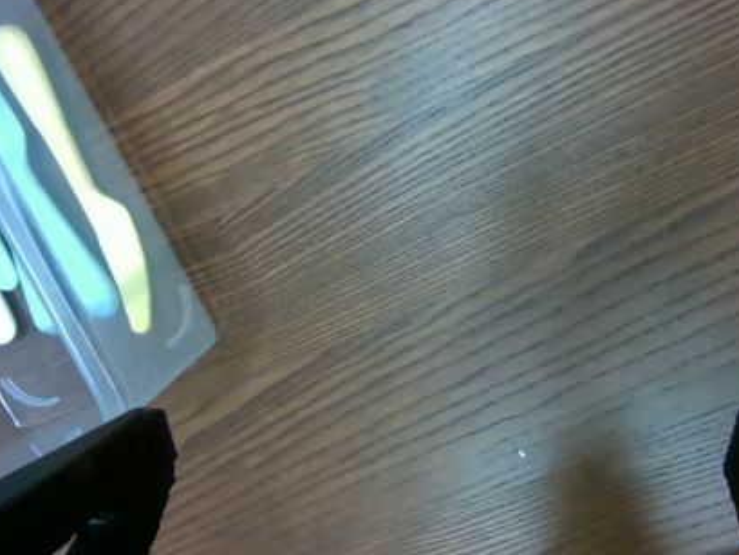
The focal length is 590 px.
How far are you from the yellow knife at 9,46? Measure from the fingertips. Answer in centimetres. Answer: 33.2 cm
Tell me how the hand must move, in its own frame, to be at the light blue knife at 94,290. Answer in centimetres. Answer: 19.5 cm left, then 9.6 cm down, then 20.9 cm forward
